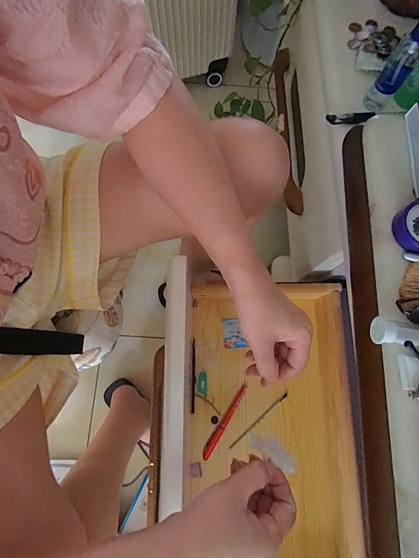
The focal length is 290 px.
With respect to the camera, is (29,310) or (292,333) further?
(29,310)

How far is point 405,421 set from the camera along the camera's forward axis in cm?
26.2

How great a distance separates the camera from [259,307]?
0.938 ft

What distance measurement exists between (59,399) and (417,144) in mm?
569

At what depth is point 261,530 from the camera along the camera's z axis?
9.57 inches

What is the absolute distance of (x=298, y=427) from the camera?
0.497 meters

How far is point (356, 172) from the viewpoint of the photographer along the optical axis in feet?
1.157

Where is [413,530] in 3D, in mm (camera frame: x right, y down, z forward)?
(165, 204, 236)

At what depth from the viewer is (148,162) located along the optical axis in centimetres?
28.4

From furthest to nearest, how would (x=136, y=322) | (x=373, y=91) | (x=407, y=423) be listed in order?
(x=136, y=322) → (x=373, y=91) → (x=407, y=423)

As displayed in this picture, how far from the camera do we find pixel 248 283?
283mm

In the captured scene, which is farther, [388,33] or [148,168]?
[388,33]

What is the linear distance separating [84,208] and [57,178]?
48 mm

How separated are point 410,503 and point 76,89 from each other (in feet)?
1.398

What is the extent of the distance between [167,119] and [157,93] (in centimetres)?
2.1

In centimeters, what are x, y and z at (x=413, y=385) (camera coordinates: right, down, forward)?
(17.7, 9.3, 25.2)

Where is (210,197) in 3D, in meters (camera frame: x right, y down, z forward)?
(0.001, -0.078, 0.278)

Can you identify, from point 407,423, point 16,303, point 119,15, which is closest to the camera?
point 119,15

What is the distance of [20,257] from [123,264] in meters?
0.226

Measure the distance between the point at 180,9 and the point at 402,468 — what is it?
3.147ft

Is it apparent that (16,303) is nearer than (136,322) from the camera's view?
Yes

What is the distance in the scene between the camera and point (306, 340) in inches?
11.48

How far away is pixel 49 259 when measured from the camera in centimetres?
37.6
